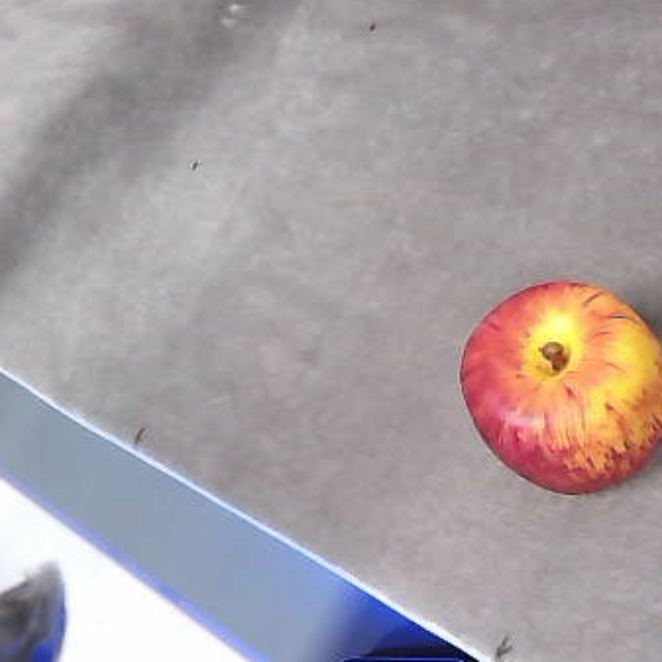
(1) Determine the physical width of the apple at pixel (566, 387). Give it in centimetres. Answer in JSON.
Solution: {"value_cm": 7.6}
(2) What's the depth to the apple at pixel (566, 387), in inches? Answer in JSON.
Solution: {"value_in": 11.4}
